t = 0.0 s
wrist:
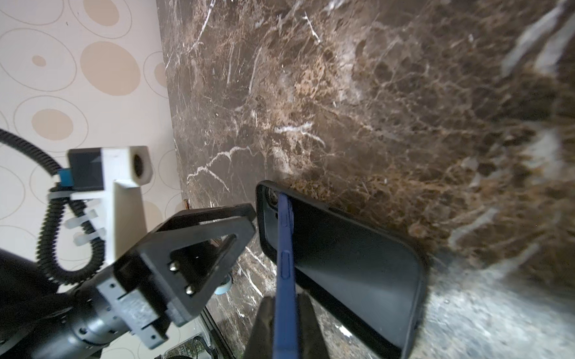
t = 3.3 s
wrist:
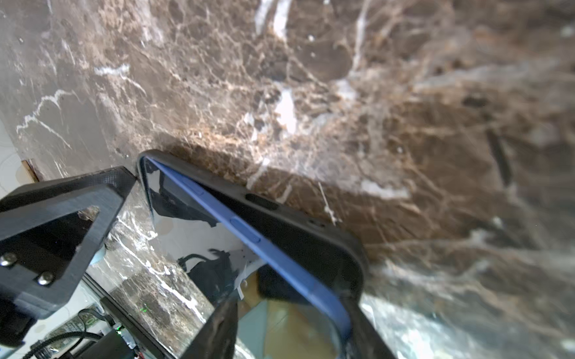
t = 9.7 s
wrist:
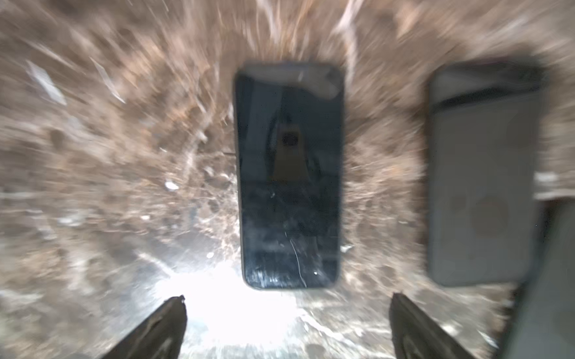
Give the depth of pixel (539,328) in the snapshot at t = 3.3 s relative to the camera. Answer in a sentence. From where the picture was taken, pixel (539,328) in the snapshot at t = 3.3 s is about 6.8 centimeters away.
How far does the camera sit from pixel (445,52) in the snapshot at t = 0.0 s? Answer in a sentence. Seen from the camera, pixel (445,52) in the snapshot at t = 0.0 s lies at a depth of 9.2 centimeters.
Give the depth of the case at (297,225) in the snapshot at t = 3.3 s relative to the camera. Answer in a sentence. The case at (297,225) in the snapshot at t = 3.3 s sits 9.4 centimeters from the camera.
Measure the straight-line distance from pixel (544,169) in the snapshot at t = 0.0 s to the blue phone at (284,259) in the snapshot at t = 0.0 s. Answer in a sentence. From pixel (544,169) in the snapshot at t = 0.0 s to the blue phone at (284,259) in the snapshot at t = 0.0 s it is 10.0 centimeters.
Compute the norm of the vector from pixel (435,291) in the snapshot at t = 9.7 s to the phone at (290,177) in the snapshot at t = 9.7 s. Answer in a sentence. Going straight from pixel (435,291) in the snapshot at t = 9.7 s to the phone at (290,177) in the snapshot at t = 9.7 s covers 14.6 centimeters.
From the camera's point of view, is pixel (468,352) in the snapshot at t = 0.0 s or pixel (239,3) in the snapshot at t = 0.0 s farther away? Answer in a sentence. Of pixel (239,3) in the snapshot at t = 0.0 s and pixel (468,352) in the snapshot at t = 0.0 s, the one sitting further away is pixel (239,3) in the snapshot at t = 0.0 s.
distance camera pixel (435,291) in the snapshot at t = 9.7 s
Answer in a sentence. The camera sees pixel (435,291) in the snapshot at t = 9.7 s at a depth of 17.6 centimeters.
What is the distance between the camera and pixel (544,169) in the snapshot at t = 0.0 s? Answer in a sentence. Along the camera's viewing axis, pixel (544,169) in the snapshot at t = 0.0 s is 7.5 centimeters out.
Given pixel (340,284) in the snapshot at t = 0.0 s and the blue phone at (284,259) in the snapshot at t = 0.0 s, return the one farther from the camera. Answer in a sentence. Ranking pixel (340,284) in the snapshot at t = 0.0 s and the blue phone at (284,259) in the snapshot at t = 0.0 s by depth, the farther comes out as pixel (340,284) in the snapshot at t = 0.0 s.
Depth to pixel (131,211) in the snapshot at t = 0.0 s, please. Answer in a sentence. Pixel (131,211) in the snapshot at t = 0.0 s lies at roughly 18.8 centimeters from the camera.
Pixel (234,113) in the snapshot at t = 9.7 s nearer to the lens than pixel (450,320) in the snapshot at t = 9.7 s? yes
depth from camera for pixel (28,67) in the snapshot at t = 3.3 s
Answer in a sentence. From the lens, pixel (28,67) in the snapshot at t = 3.3 s is about 22.3 centimeters away.
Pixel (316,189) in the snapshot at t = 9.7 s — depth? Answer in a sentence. Along the camera's viewing axis, pixel (316,189) in the snapshot at t = 9.7 s is 16.1 centimeters out.
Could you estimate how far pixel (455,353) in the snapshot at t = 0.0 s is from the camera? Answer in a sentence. Seen from the camera, pixel (455,353) in the snapshot at t = 0.0 s lies at a depth of 10.4 centimeters.
